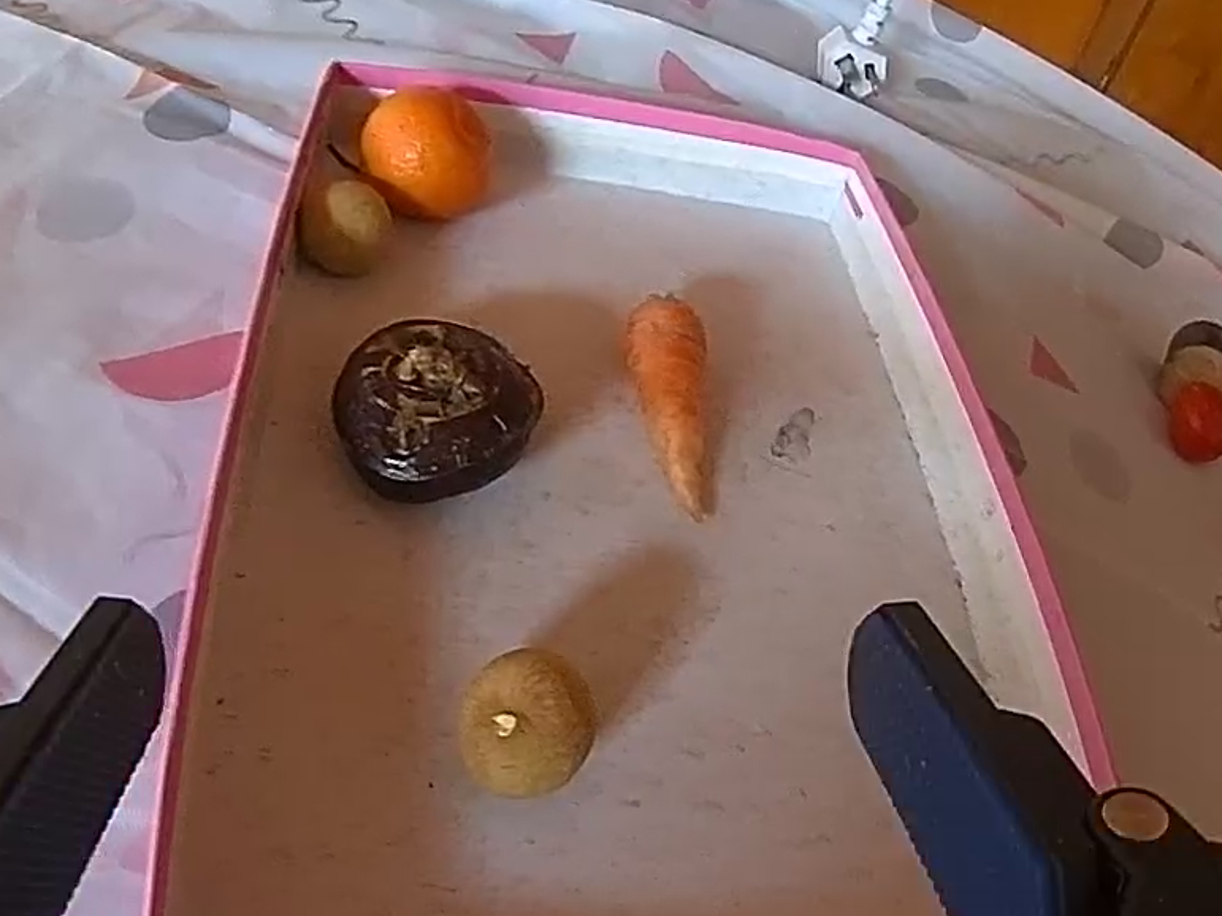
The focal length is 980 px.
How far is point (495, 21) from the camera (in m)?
0.397
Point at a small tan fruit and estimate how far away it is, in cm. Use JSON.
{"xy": [525, 718], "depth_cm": 16.5}
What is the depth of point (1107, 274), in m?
0.360
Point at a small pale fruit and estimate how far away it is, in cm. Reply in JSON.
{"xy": [339, 211], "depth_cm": 25.6}
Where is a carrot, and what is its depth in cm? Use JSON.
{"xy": [666, 339], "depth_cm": 24.8}
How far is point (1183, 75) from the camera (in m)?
0.437
